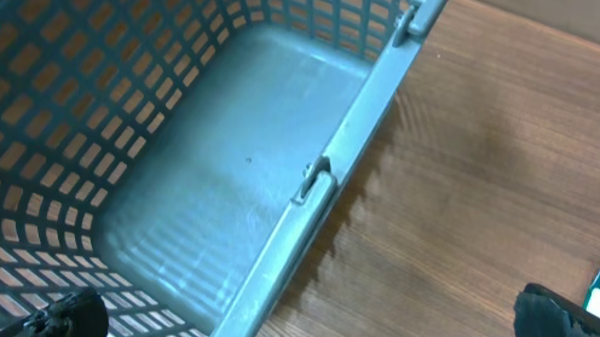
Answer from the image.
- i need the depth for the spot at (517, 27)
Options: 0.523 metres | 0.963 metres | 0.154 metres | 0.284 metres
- 0.523 metres
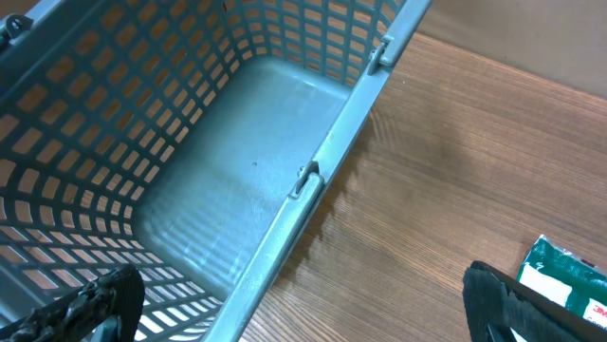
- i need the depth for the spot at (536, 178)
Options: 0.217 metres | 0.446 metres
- 0.446 metres
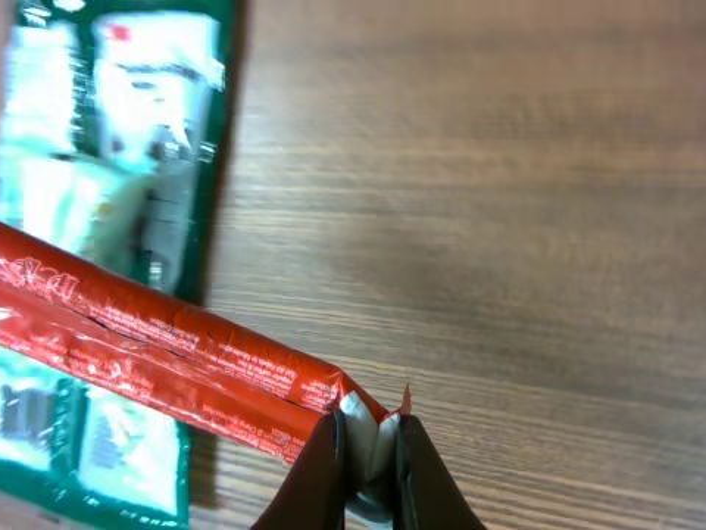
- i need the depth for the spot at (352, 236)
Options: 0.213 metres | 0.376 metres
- 0.213 metres
